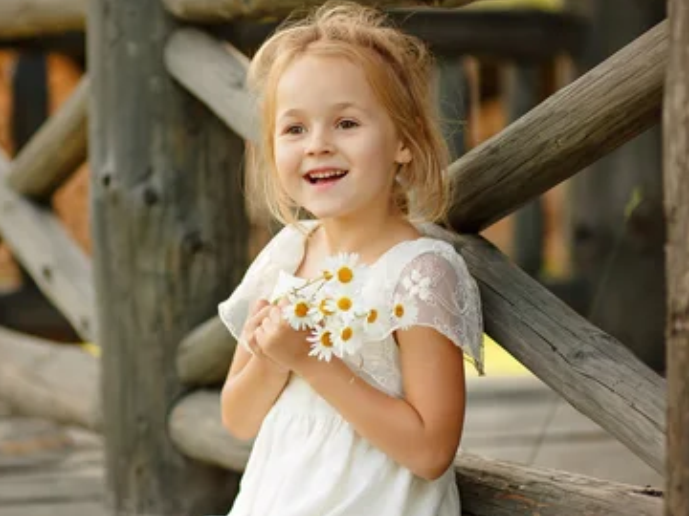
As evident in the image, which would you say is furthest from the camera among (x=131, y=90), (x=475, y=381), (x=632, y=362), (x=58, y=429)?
(x=475, y=381)

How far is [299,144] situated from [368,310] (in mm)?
257

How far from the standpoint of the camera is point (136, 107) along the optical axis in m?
5.74

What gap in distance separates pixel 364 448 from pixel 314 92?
478mm

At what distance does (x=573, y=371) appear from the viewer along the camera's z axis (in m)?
4.25

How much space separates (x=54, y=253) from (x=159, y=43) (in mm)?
1215

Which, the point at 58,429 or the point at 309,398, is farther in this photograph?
the point at 58,429

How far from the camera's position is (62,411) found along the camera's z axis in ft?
22.4

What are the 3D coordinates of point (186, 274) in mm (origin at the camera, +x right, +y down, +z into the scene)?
(-283, 29, 5745)

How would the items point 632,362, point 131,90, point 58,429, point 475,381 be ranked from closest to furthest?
point 632,362, point 131,90, point 58,429, point 475,381

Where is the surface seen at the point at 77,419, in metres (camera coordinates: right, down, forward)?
(-0.56, 0.34, 6.68)

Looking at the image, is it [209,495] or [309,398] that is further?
[209,495]

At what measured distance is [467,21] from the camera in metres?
9.28

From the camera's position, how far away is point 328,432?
170 inches

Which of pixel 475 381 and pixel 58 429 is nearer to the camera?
pixel 58 429

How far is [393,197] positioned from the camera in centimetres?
451

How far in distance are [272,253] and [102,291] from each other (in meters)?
1.33

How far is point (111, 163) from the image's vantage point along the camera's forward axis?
19.0 ft

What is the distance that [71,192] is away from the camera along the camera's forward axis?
31.8 ft

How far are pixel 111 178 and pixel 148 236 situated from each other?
138 millimetres

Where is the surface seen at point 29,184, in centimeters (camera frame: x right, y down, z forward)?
(-70, -16, 710)

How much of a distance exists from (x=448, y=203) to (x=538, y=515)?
1.56ft

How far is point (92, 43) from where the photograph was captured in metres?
5.87
